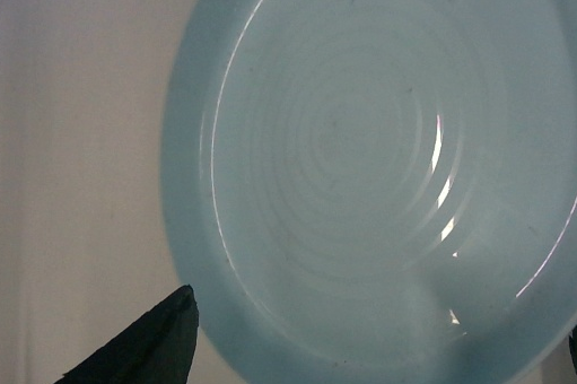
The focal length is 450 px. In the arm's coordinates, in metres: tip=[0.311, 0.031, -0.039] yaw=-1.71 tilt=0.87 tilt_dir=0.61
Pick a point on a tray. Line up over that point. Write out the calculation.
Tray: at (414, 159)
Going straight down, the gripper lands at: (452, 290)
Gap right in the picture ~ -0.015 m
Gap up in the picture ~ 0.039 m
Picture right, in the arm's axes = (cos(yaw), sin(yaw)) = (cos(-1.71), sin(-1.71)) = (-0.139, -0.990)
Picture up, in the arm's axes = (-sin(yaw), cos(yaw)) = (0.990, -0.139)
Move = gap right * picture right + gap up * picture up = -0.015 * (-0.139, -0.990) + 0.039 * (0.990, -0.139) = (0.041, 0.009) m
New position = tip + move = (0.311, 0.031) + (0.041, 0.009) = (0.352, 0.040) m
Length of the move = sqrt(0.041**2 + 0.009**2) = 0.042 m
Lined up to begin with (within 0.02 m)? 0.042 >= 0.02, so no
